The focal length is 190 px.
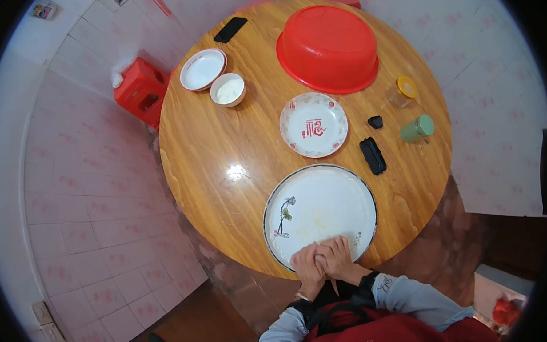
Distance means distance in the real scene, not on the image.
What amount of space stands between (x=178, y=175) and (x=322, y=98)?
0.555 m

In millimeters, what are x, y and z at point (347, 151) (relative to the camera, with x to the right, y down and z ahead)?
(232, -60, 557)

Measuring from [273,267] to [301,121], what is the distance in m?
0.470

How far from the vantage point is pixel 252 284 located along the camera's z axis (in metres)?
1.272

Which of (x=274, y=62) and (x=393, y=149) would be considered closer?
(x=393, y=149)

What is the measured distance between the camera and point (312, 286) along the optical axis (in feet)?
1.344

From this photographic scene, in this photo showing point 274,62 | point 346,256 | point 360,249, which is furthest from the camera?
point 274,62

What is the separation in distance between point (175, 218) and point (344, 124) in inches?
56.24

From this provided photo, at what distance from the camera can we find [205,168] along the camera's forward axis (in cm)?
60.6

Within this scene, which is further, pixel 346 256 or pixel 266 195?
pixel 266 195

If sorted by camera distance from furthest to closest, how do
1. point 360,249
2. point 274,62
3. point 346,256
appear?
point 274,62 > point 360,249 > point 346,256

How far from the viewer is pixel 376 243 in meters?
0.524

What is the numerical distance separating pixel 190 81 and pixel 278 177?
482 millimetres

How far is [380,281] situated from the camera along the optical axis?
0.333 metres

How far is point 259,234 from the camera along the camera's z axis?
22.67 inches

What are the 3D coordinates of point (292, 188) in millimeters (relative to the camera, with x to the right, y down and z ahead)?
(55, 51, 550)

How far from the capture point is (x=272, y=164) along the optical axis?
0.581 meters

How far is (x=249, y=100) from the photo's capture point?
0.606m

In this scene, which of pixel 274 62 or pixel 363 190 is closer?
pixel 363 190

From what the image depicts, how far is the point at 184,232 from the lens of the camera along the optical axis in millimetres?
1339

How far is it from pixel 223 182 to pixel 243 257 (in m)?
0.255

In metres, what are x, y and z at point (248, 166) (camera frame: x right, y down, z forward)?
(-0.076, -0.015, 0.588)

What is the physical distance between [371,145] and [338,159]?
12.0cm
